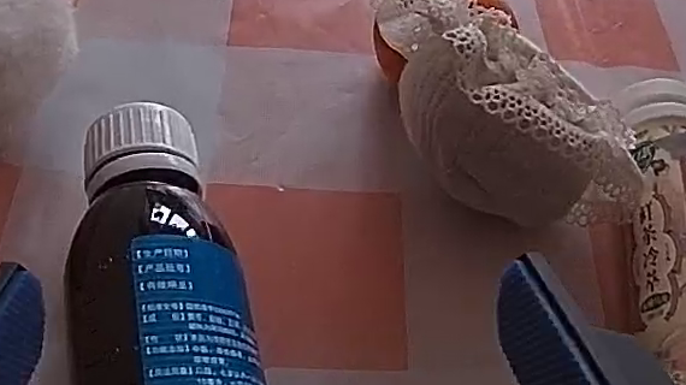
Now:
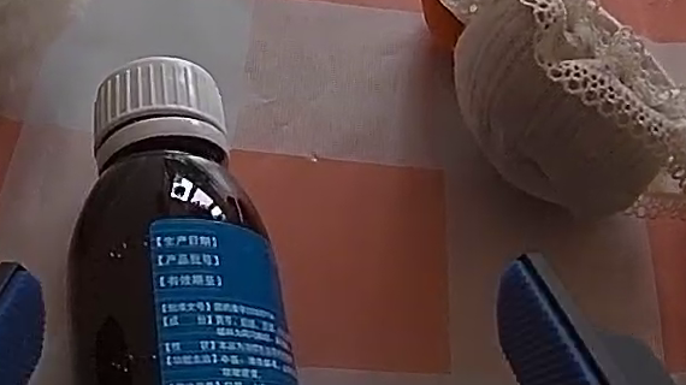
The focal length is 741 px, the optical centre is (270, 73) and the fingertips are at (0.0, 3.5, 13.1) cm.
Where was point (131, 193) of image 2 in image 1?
[115, 218]
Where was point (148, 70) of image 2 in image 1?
[129, 113]
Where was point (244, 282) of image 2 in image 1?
[212, 286]
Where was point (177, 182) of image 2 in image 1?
[156, 208]
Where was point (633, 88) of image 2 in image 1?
[552, 106]
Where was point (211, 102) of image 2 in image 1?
[184, 140]
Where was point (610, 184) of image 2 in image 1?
[544, 195]
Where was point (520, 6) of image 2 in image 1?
[444, 41]
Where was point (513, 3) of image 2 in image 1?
[440, 38]
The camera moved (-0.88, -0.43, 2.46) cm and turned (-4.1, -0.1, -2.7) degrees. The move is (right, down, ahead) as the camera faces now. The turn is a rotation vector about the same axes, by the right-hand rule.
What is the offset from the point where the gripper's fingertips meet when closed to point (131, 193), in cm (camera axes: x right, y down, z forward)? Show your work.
Match in image 1: (115, 218)
Lens distortion: small
Corrected for the turn = (115, 218) rotated by (4.1, 0.1, 2.7) degrees = (113, 156)
Parallax in y = 156 - 193 = -37 px
Pixels from centre = 156 - 73 = 83 px
Depth = (focal length * move down - pixels from centre * move ahead) / parallax = (741 * (-0.43) - 83 * 2.46) / (-37) = (-318.63 - 204.18) / (-37) = -522.81 / (-37) = 14.1 cm
Right of the camera = (x - centre x) * depth / focal length = (131 - 270) * 14.1 / 741 = -2.6 cm
Down from the camera = (y - centre y) * depth / focal length = (193 - 73) * 14.1 / 741 = 2.3 cm
Offset = (right, down, depth) - fingertips = (-2.6, 2.3, 14.1) - (0.0, 3.5, 13.1) = (-2.6, -1.2, 1.0) cm
If I closed now, would that point be between the fingertips? maybe
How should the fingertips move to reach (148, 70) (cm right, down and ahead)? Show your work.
Match in image 1: (129, 113)
Lens distortion: small
Corrected for the turn = (129, 113) rotated by (4.1, 0.1, 2.7) degrees = (130, 53)
Parallax in x = 130 - 148 = -18 px
Pixels from centre = 130 - 270 = -140 px
Depth = (focal length * move right - pixels from centre * move ahead) / parallax = (741 * (-0.88) - (-140) * 2.46) / (-18) = (-652.08 - (-344.4)) / (-18) = -307.68 / (-18) = 17.1 cm
Right of the camera = (x - centre x) * depth / focal length = (148 - 270) * 17.1 / 741 = -2.8 cm
Down from the camera = (y - centre y) * depth / focal length = (70 - 73) * 17.1 / 741 = -0.1 cm
Offset = (right, down, depth) - fingertips = (-2.8, -0.1, 17.1) - (0.0, 3.5, 13.1) = (-2.8, -3.6, 4.0) cm
If I closed now, would that point be between the fingertips? no
